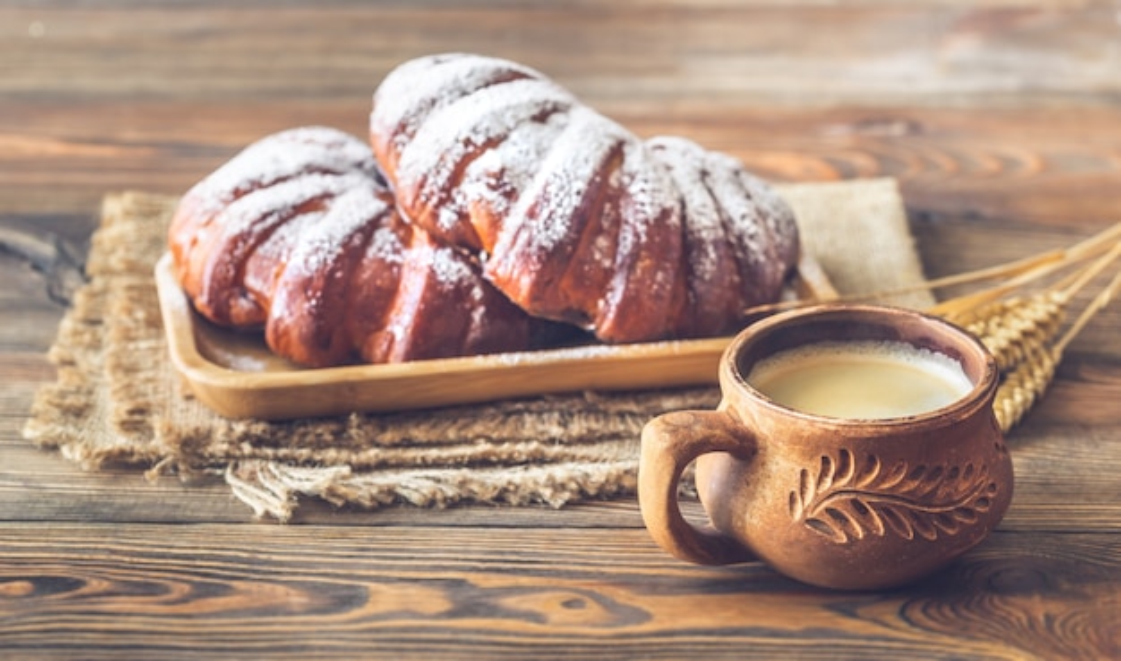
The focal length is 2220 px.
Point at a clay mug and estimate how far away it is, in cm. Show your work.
Location: (833, 463)
Opposite edges: (640, 484), (1005, 448)
Apparent span = √((1005 - 640)² + (484 - 448)²) = 367 px
Physical span ≈ 11.0 cm
Distance from the camera = focal length × physical span / apparent span = 2220 × 11.0 / 367 = 66.5 cm
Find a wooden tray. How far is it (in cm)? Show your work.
Location: (403, 384)
Opposite edges: (172, 362), (715, 378)
Apparent span = √((715 - 172)² + (378 - 362)²) = 543 px
Physical span ≈ 19.3 cm
Distance from the camera = focal length × physical span / apparent span = 2220 × 19.3 / 543 = 78.9 cm
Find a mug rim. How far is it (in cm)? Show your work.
Location: (860, 310)
Opposite edges: (724, 353), (996, 375)
Apparent span = √((996 - 724)² + (375 - 353)²) = 273 px
Physical span ≈ 8.4 cm
Distance from the camera = focal length × physical span / apparent span = 2220 × 8.4 / 273 = 68.3 cm
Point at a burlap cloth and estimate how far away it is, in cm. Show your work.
Location: (403, 445)
Opposite edges: (24, 430), (926, 301)
Apparent span = √((926 - 24)² + (430 - 301)²) = 911 px
Physical span ≈ 32.4 cm
Distance from the camera = focal length × physical span / apparent span = 2220 × 32.4 / 911 = 79.0 cm
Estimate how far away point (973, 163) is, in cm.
104.4
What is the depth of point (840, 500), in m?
0.657
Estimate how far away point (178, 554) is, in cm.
71.6
